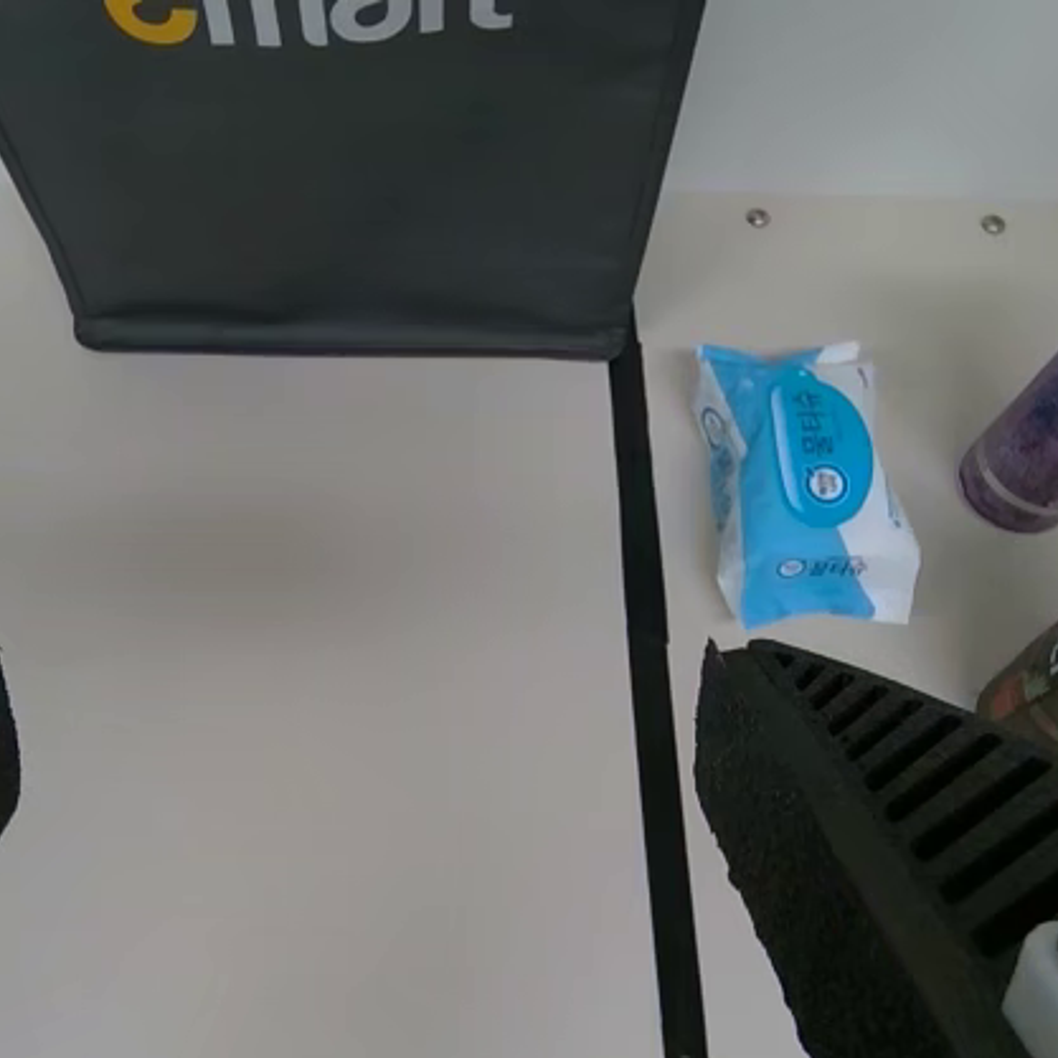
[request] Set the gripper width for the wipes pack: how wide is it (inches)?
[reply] ~2.9 inches
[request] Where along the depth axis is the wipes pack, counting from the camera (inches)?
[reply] ~17.3 inches
